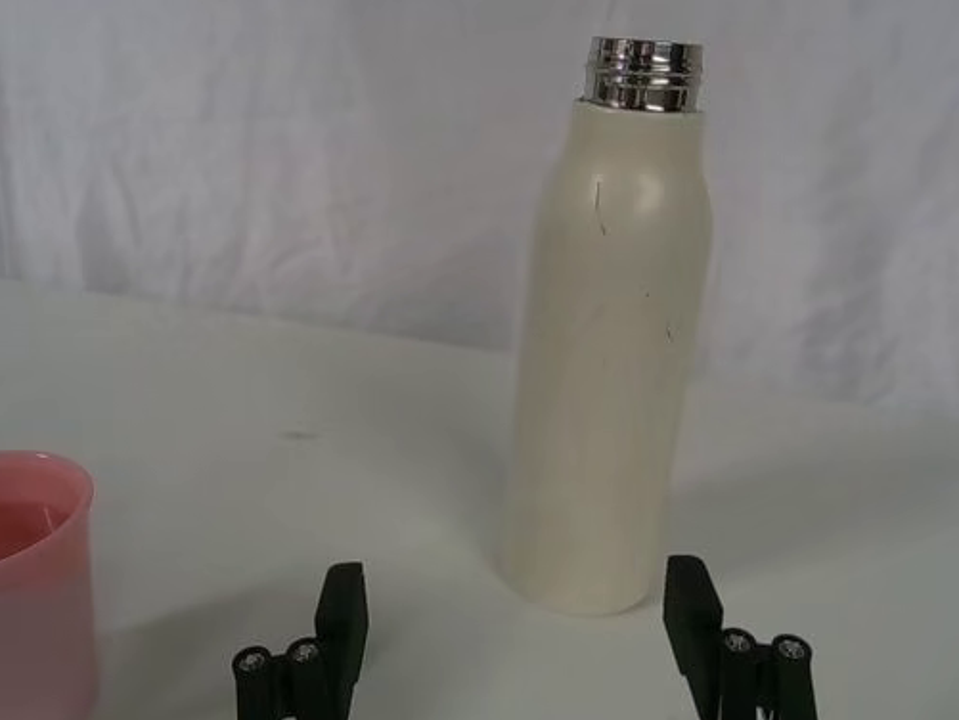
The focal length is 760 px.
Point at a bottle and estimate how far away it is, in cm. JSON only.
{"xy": [623, 226], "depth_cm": 25.5}
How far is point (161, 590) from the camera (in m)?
0.318
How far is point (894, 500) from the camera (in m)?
0.420
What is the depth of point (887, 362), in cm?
59.1
